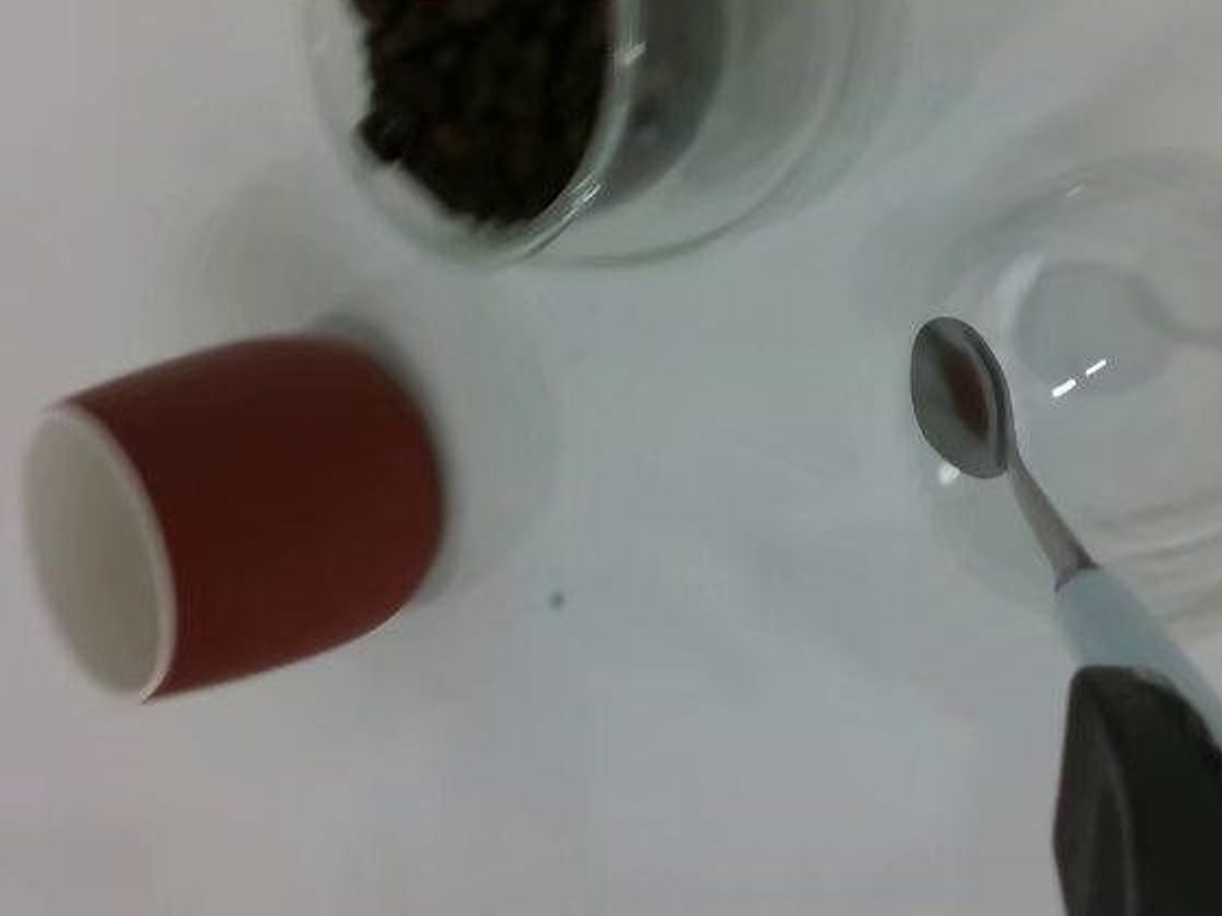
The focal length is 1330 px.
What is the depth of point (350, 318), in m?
0.41
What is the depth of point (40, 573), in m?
0.38
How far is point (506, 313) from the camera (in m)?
0.36
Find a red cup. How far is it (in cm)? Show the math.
Location: (235, 501)
Edges: (189, 356), (277, 665)
Span in pixels = √((277 − 189)² + (665 − 356)²) = 321 px
True span ≈ 8.8 cm
Distance = focal length × true span / span in pixels = 1330 × 8.8 / 321 = 36.5 cm
